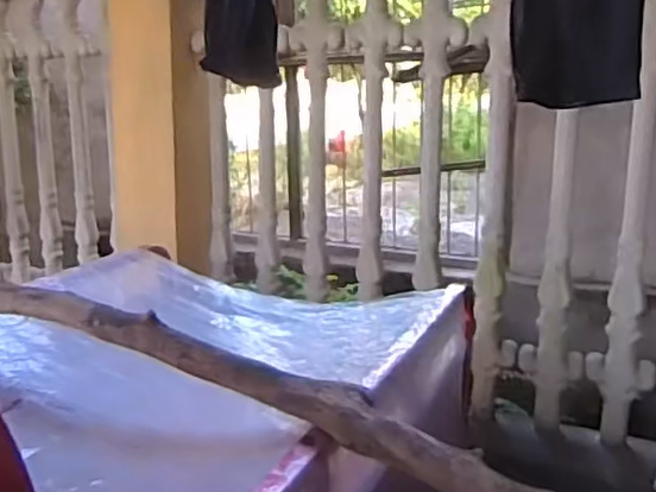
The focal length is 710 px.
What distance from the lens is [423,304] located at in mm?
1706

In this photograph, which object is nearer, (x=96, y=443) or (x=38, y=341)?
(x=96, y=443)

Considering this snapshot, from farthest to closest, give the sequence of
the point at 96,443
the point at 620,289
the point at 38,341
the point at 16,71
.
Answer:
1. the point at 16,71
2. the point at 620,289
3. the point at 38,341
4. the point at 96,443

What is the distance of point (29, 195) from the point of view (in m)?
2.735

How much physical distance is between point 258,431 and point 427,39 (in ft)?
4.014

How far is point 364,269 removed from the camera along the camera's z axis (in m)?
2.164

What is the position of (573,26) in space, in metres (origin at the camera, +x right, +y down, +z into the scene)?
(0.239, -0.217, 0.711)

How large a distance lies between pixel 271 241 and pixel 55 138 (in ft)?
3.239

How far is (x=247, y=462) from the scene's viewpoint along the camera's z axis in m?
1.044

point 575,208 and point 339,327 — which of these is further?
point 575,208

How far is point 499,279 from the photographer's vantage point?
200.3 centimetres

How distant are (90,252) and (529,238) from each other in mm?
1665

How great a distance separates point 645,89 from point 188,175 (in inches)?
53.65

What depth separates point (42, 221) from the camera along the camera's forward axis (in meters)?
2.653

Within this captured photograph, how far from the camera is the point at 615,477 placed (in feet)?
6.536

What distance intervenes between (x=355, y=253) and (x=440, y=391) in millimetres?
632

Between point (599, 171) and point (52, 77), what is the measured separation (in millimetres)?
1880

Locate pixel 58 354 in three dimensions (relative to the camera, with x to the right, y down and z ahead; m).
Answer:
(-0.551, 0.220, 1.430)

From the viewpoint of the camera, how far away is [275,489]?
2.997 ft

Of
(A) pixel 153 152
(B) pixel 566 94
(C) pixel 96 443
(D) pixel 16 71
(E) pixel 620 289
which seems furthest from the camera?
(D) pixel 16 71

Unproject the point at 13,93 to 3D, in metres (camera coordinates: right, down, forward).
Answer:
(-1.206, -0.586, 2.625)

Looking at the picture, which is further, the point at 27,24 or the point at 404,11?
the point at 27,24

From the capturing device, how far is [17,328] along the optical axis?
146.0 cm
